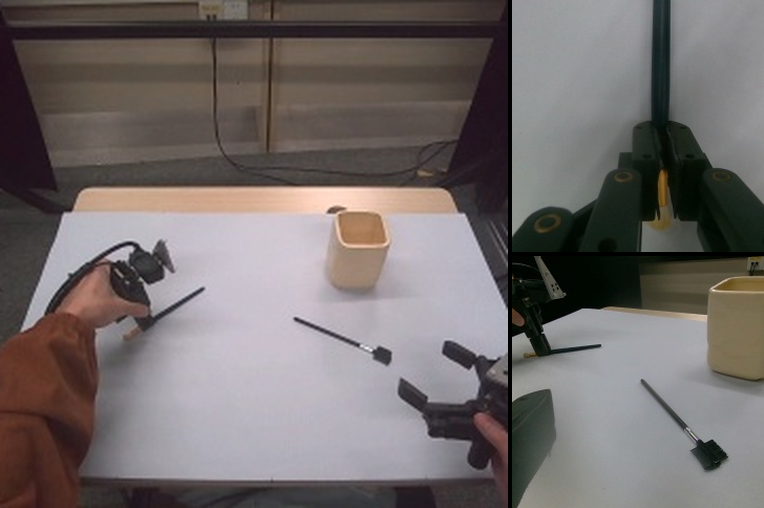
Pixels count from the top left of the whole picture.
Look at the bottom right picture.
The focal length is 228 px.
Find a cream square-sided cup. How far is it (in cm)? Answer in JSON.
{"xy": [748, 324], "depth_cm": 24.7}
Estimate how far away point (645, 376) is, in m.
0.333
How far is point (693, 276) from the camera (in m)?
1.511
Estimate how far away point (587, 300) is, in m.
1.153
